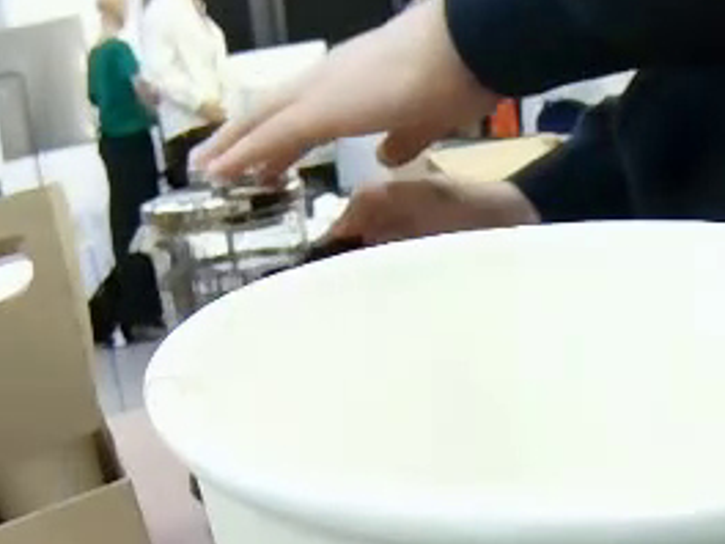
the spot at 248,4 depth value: 6.5m
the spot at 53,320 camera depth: 0.5m
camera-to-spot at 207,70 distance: 4.1m
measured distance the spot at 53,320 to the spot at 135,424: 0.3m
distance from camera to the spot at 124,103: 4.5m
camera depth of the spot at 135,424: 0.8m
